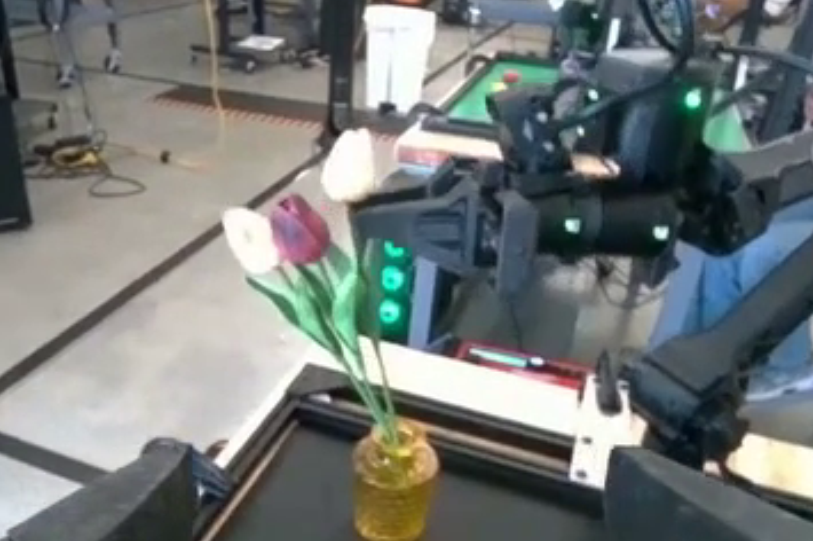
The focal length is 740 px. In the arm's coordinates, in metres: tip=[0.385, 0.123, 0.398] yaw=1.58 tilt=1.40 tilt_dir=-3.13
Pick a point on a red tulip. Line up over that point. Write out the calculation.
Red tulip: pixel (301, 230)
Where the gripper would land: below the image
Gap right in the image ≈ -0.036 m
Gap up in the image ≈ 0.341 m
Image right, in the arm's axes = (cos(yaw), sin(yaw)) = (cos(1.58), sin(1.58)) = (-0.009, 1.000)
Image up, in the arm's axes = (-sin(yaw), cos(yaw)) = (-1.000, -0.009)
Move = gap right * image right + gap up * image up = -0.036 * (-0.009, 1.000) + 0.341 * (-1.000, -0.009) = (-0.341, -0.039) m
Goal = tip + move = (0.385, 0.123) + (-0.341, -0.039) = (0.044, 0.084) m
Length of the move = sqrt((-0.341)^2 + (-0.039)^2) = 0.343 m
Already lined up (within 0.02 m)? 0.343 >= 0.02, so no
